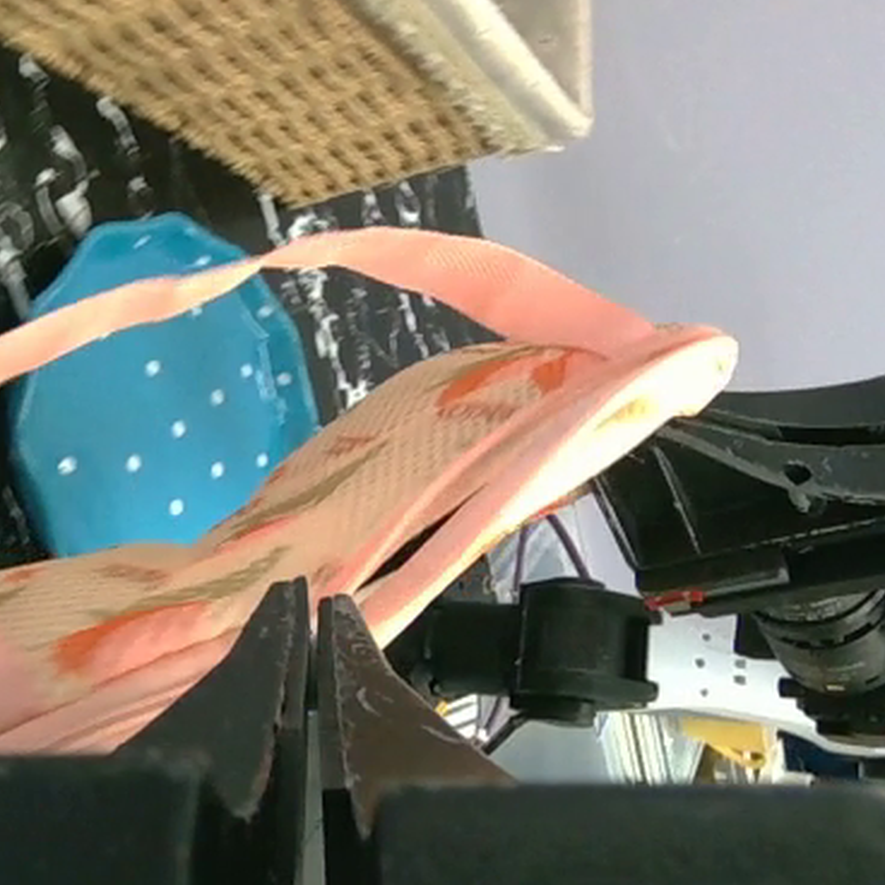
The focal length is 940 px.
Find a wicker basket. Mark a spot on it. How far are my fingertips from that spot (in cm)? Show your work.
Where the fingertips would meet: at (318, 607), depth ≈ 14.9 cm
Wicker basket: at (318, 42), depth ≈ 38.9 cm
Forward = object depth − fingertip depth = 38.9 − 14.9 = 24.0 cm
Right of the fingertips ≈ -0.3 cm
Down from the fingertips ≈ -20.4 cm
Total distance = √(forward² + right² + down²) = √(24.0² + (-0.3)² + (-20.4)²) = 31.5 cm
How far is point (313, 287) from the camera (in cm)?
57.0
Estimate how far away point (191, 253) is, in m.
0.455
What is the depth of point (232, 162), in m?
0.503
